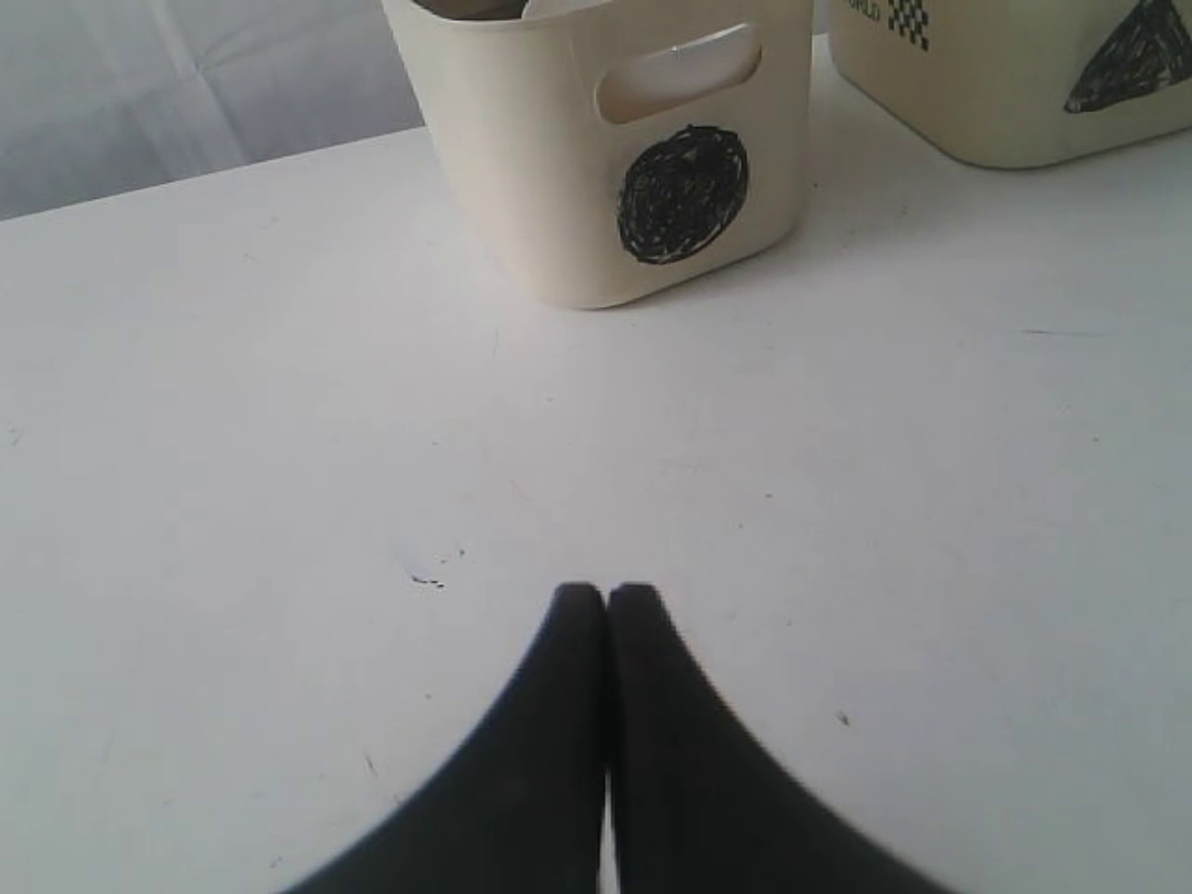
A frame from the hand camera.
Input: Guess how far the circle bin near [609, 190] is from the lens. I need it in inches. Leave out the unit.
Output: 16.4
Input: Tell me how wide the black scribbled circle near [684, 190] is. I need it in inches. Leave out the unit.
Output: 2.8
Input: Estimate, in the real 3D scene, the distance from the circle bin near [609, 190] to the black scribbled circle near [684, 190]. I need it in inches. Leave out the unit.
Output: 1.5
